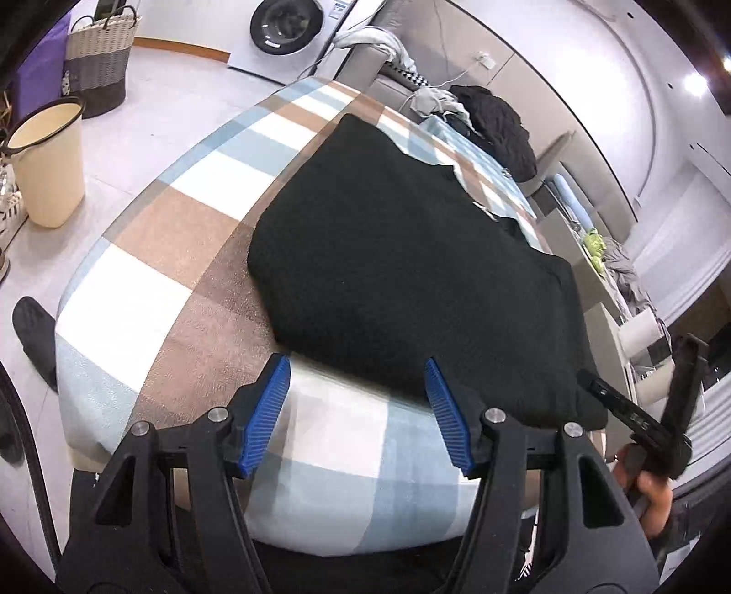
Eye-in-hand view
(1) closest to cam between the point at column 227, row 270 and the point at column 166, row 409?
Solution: point at column 166, row 409
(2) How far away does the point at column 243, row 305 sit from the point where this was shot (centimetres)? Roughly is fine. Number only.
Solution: 17
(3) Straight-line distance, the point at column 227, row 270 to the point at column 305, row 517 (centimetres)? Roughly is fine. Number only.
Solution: 16
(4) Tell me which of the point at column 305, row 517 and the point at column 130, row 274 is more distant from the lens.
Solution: point at column 130, row 274
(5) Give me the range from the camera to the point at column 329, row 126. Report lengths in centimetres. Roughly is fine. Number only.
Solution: 36
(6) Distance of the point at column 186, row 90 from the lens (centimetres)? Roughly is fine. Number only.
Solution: 110
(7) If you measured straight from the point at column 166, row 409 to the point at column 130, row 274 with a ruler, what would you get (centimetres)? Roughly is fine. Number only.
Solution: 9
